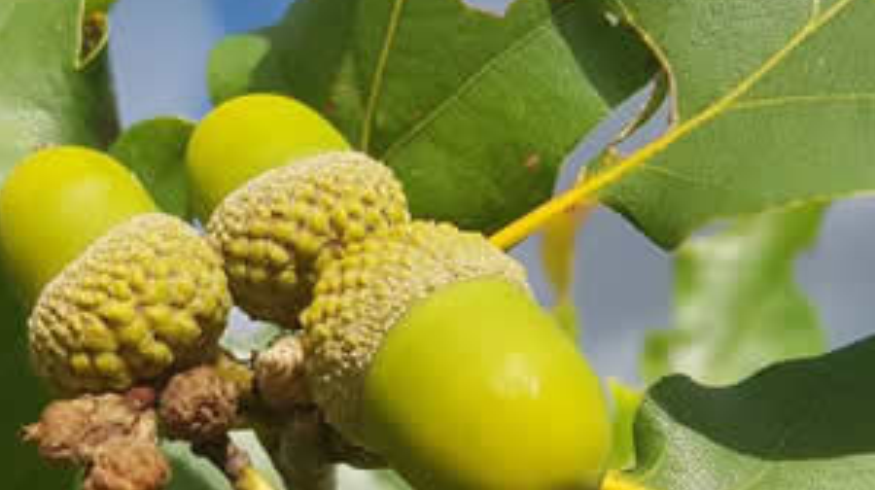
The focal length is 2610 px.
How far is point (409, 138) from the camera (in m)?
0.190
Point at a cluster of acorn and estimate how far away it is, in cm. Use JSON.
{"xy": [328, 281], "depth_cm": 16.7}
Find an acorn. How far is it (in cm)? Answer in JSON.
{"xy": [456, 374], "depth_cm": 15.1}
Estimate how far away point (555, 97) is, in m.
0.184
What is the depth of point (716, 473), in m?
0.167
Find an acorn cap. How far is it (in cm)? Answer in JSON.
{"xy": [386, 304], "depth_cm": 16.0}
